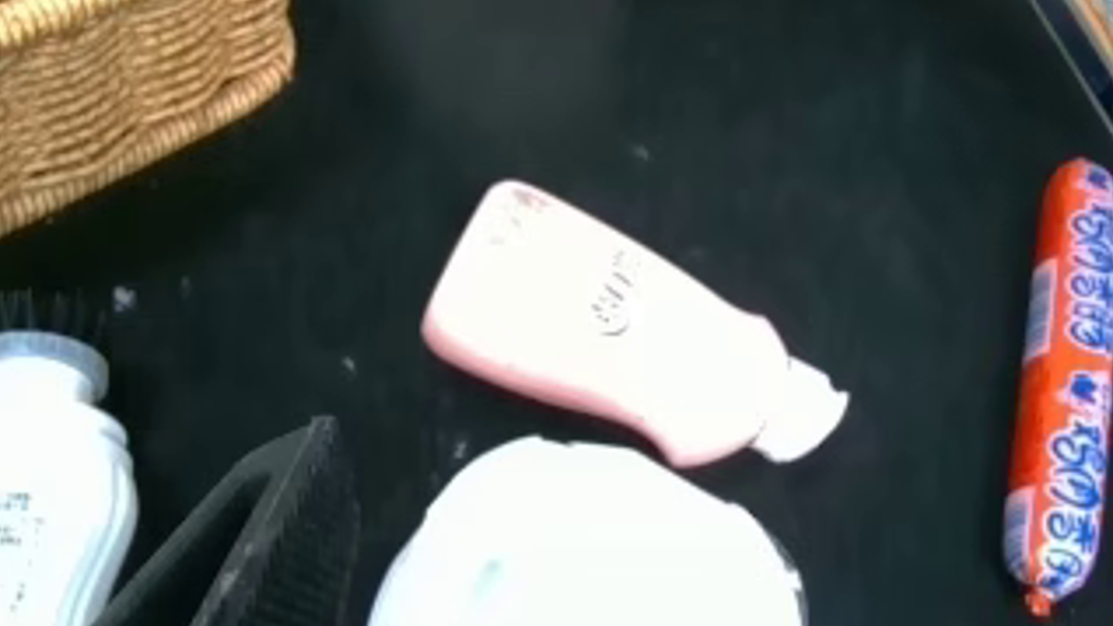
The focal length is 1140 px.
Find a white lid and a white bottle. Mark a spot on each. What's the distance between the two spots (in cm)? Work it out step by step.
White lid: pixel (813, 400), depth ≈ 31.7 cm
White bottle: pixel (19, 505), depth ≈ 22.0 cm
Gap in the image plane ≈ 16.9 cm
Depth gap = 31.7 − 22.0 = 9.7 cm
Total distance = √(gap in the image plane² + depth gap²) = √(16.9² + 9.7²) = 19.5 cm
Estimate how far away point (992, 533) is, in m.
0.347
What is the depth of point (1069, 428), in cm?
34.6
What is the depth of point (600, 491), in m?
0.266
